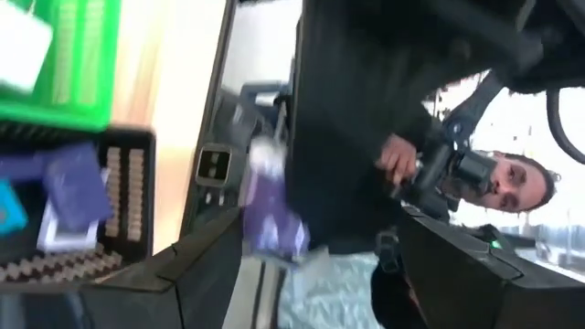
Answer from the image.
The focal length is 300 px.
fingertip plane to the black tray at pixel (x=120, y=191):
13.0 centimetres
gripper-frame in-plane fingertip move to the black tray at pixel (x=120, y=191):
left by 15.9 centimetres / down by 4.9 centimetres
